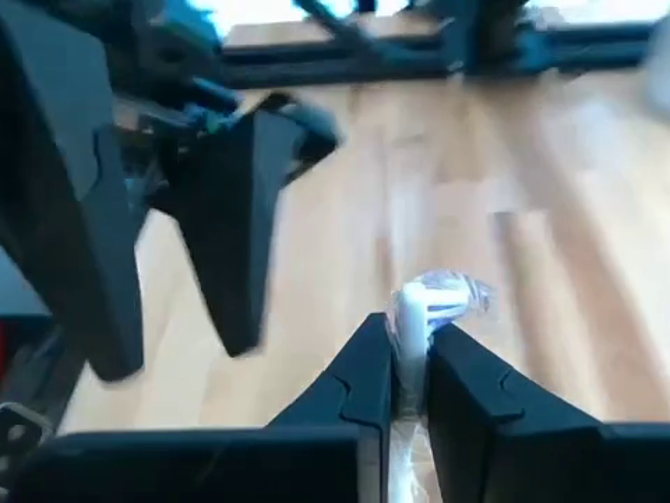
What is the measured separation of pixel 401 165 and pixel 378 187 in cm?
3.8

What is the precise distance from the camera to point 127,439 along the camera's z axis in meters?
0.035

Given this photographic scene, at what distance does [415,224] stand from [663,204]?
21.6 centimetres

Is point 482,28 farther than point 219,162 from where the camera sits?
Yes

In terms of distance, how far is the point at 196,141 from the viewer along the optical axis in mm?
158

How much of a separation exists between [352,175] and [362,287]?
13.2cm

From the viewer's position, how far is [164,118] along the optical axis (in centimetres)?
14.9

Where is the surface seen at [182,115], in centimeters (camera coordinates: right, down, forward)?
(-5.1, -4.6, 15.5)

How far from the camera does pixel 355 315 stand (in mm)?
340

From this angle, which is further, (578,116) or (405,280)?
(578,116)

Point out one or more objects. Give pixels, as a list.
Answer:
- toothbrush (426, 310)

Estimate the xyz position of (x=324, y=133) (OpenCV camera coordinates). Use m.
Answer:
(-0.004, -0.048, 0.184)

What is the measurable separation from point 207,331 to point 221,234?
22.1 cm

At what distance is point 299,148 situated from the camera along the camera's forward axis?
162 mm

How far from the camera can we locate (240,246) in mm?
139

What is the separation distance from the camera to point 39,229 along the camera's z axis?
10.6cm

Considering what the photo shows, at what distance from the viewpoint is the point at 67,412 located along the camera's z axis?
1.044 ft

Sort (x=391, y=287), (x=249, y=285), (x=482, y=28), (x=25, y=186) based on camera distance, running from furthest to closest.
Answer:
(x=482, y=28)
(x=391, y=287)
(x=249, y=285)
(x=25, y=186)
